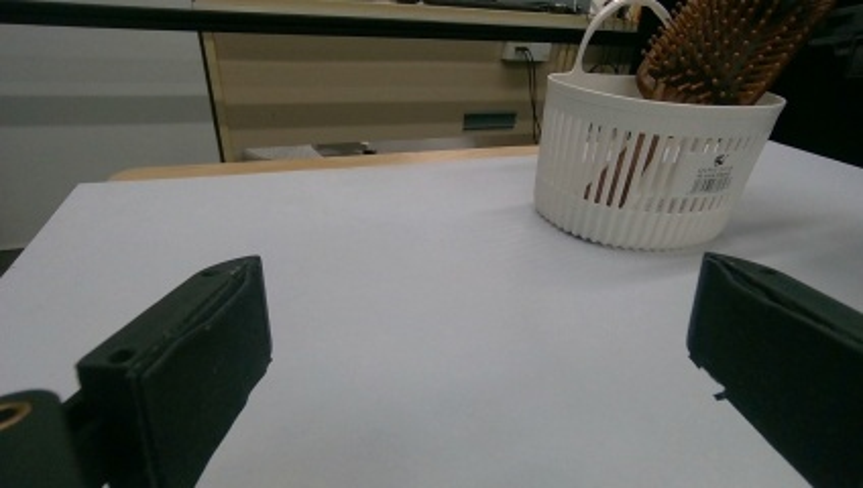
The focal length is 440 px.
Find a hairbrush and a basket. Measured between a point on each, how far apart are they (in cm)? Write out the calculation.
Hairbrush: pixel (717, 55), depth ≈ 30.0 cm
Basket: pixel (646, 167), depth ≈ 27.6 cm
Gap in the image plane ≈ 10.1 cm
Depth gap = 30.0 − 27.6 = 2.4 cm
Total distance = √(gap in the image plane² + depth gap²) = √(10.1² + 2.4²) = 10.4 cm
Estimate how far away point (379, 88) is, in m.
1.416
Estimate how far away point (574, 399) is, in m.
0.188
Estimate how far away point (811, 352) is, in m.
0.066
